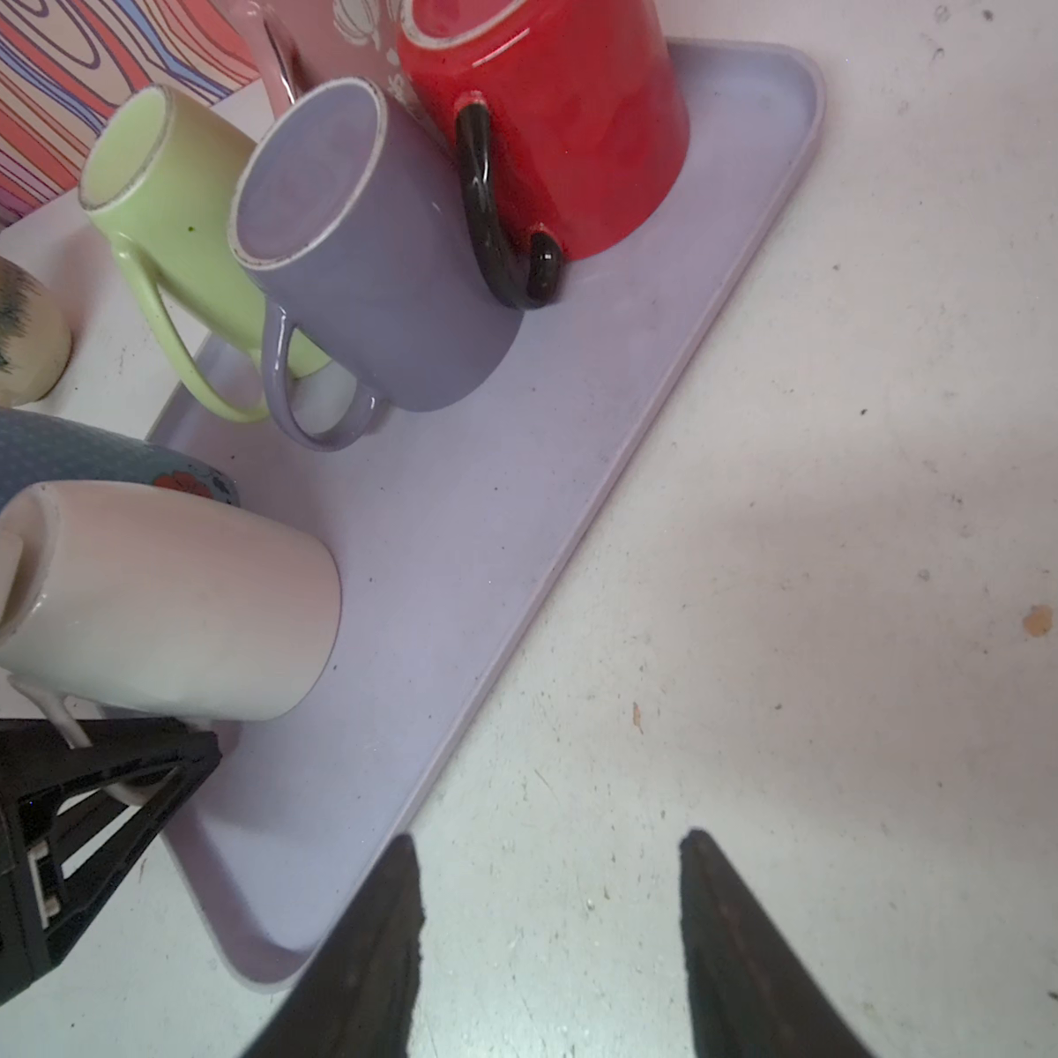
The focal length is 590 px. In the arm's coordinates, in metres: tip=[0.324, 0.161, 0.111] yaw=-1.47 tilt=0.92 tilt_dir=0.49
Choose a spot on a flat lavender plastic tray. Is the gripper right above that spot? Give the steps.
Flat lavender plastic tray: pixel (550, 439)
Where the gripper would land: (680, 817)
Offset right in the image ≈ -0.037 m
Offset up in the image ≈ 0.126 m
Image right, in the arm's axes = (cos(yaw), sin(yaw)) = (cos(-1.47), sin(-1.47)) = (0.101, -0.995)
Image up, in the arm's axes = (-sin(yaw), cos(yaw)) = (0.995, 0.101)
Move = offset right × image right + offset up × image up = -0.037 × (0.101, -0.995) + 0.126 × (0.995, 0.101) = (0.122, 0.050) m
Goal = tip + move = (0.324, 0.161) + (0.122, 0.050) = (0.446, 0.211) m
Length of the move = √(0.122² + 0.050²) = 0.132 m
Lined up (within 0.02 m)? 0.132 ≥ 0.02, so no
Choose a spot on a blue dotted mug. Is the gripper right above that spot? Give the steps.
Blue dotted mug: pixel (73, 461)
Where the gripper would land: (680, 817)
Offset right in the image ≈ -0.223 m
Offset up in the image ≈ 0.128 m
Image right, in the arm's axes = (cos(yaw), sin(yaw)) = (cos(-1.47), sin(-1.47)) = (0.101, -0.995)
Image up, in the arm's axes = (-sin(yaw), cos(yaw)) = (0.995, 0.101)
Move = offset right × image right + offset up × image up = -0.223 × (0.101, -0.995) + 0.128 × (0.995, 0.101) = (0.105, 0.235) m
Goal = tip + move = (0.324, 0.161) + (0.105, 0.235) = (0.429, 0.396) m
Length of the move = √(0.105² + 0.235²) = 0.257 m
Lined up (within 0.02 m)? 0.257 ≥ 0.02, so no
